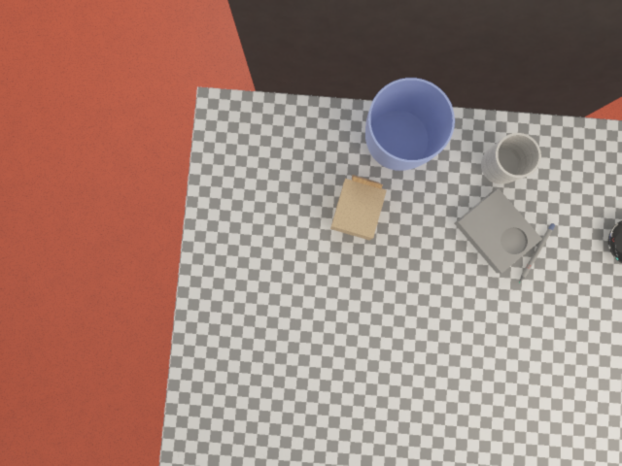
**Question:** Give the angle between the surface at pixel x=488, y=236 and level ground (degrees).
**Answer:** 0

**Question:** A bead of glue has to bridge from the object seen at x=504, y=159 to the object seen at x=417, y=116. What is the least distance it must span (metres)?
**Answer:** 0.084

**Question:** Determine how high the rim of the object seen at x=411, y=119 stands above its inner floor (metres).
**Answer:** 0.111

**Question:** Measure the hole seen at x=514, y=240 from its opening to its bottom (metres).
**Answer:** 0.008

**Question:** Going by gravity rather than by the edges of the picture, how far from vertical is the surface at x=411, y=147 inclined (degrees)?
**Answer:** 90

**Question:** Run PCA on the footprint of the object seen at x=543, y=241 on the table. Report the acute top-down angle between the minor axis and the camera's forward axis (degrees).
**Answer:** 58

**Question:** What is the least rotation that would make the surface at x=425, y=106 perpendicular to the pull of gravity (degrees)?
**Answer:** 83

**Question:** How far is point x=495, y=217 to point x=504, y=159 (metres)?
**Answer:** 0.112

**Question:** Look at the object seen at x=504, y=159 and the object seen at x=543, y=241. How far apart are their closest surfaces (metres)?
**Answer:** 0.100

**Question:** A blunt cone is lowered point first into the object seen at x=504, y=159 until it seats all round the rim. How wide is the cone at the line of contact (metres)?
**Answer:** 0.067

